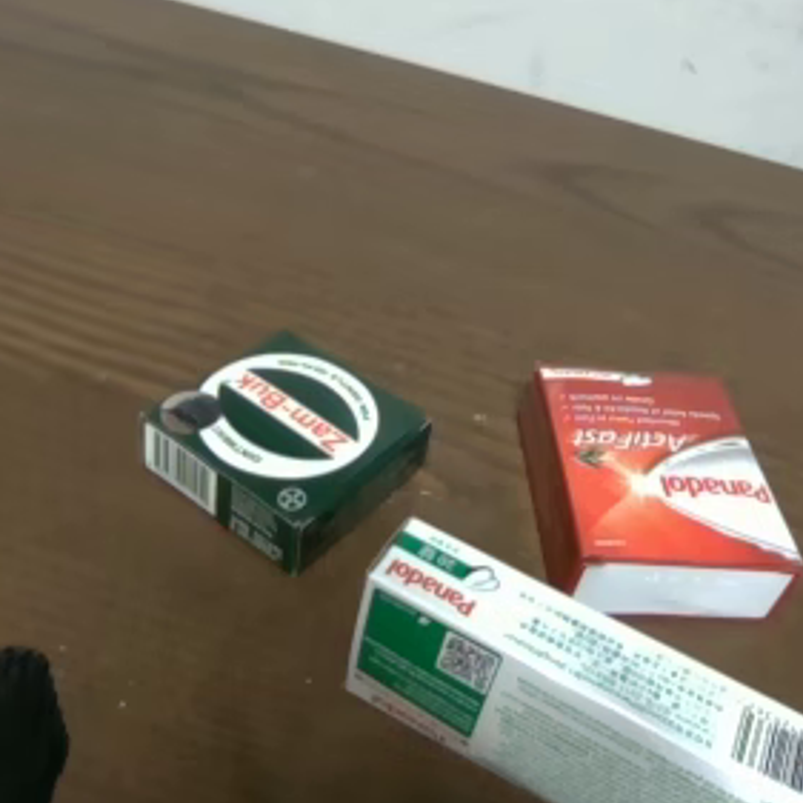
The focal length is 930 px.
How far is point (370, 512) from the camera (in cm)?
29.6
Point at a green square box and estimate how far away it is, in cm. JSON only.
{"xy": [284, 444], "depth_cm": 27.9}
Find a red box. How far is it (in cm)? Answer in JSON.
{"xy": [658, 515], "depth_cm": 28.2}
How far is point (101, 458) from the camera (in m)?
0.29
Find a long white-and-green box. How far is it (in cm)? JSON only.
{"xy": [678, 761], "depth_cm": 20.0}
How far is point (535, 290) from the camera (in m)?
0.42
